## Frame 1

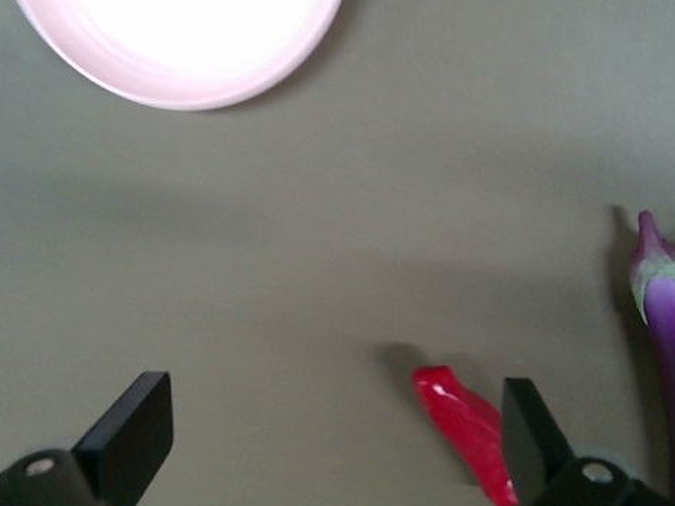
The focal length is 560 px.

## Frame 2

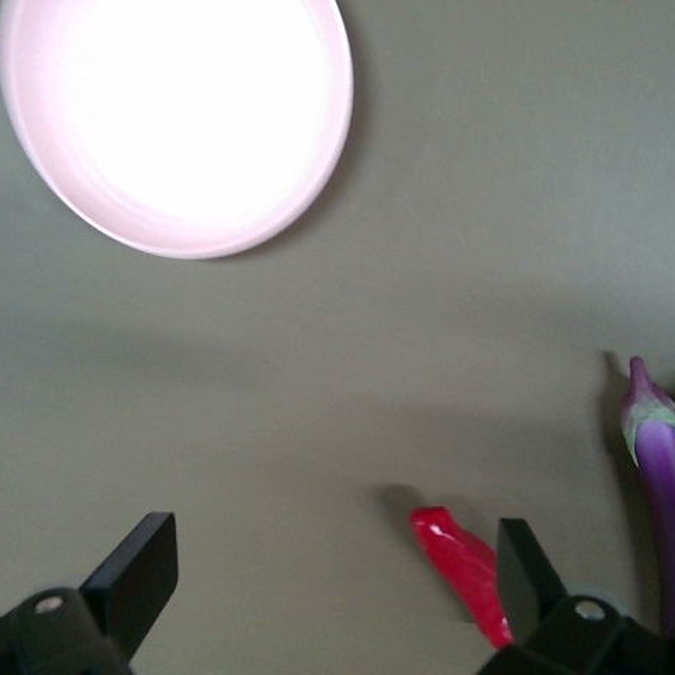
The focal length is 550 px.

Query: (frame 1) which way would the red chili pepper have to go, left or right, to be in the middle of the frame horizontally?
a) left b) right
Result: a
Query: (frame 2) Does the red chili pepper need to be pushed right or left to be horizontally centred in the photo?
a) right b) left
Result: b
